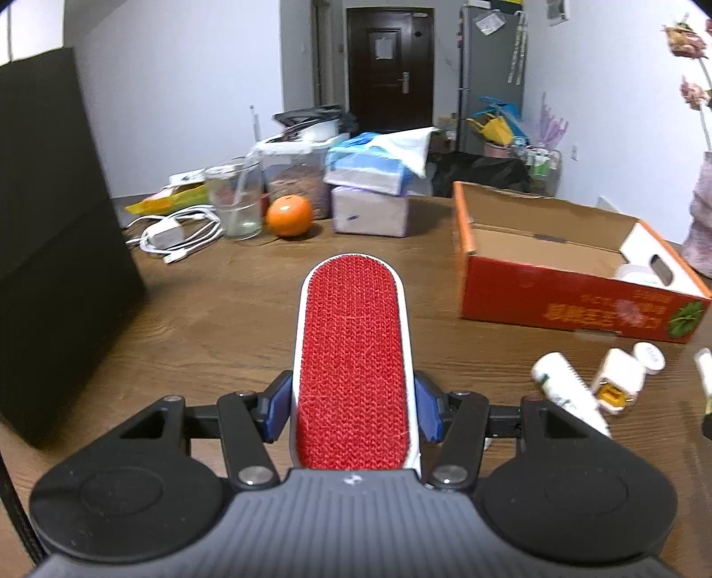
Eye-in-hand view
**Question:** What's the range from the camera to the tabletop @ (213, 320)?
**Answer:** 12.5 inches.

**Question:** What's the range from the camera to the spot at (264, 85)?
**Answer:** 86.7 inches.

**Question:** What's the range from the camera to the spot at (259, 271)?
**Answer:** 15.4 inches.

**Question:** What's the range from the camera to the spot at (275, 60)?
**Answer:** 81.7 inches.

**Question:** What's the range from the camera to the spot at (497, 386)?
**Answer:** 9.7 inches.

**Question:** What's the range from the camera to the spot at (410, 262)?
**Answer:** 15.8 inches.

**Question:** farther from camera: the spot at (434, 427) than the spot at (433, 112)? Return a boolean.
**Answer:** False

